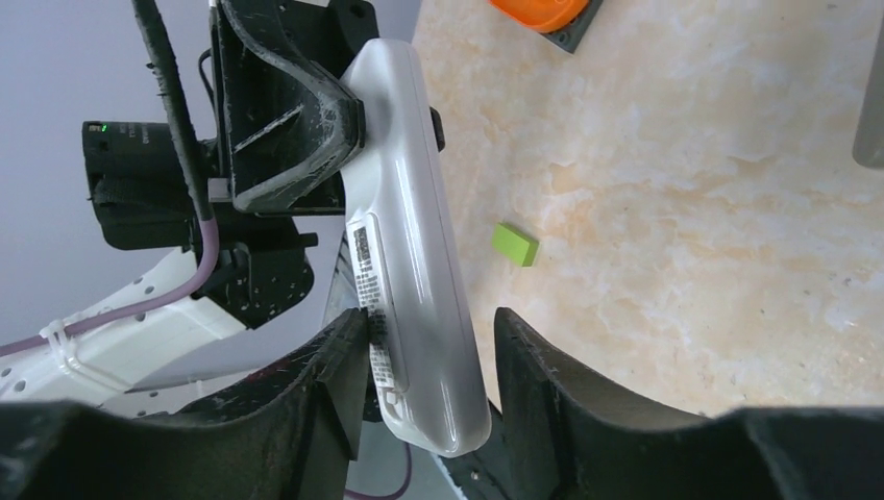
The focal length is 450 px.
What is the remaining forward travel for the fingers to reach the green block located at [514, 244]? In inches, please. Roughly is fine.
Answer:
8 in
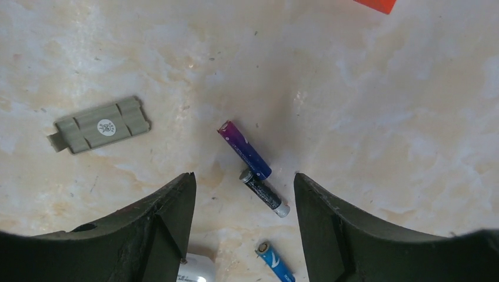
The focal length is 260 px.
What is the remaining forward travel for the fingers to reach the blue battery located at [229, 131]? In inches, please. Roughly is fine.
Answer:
1 in
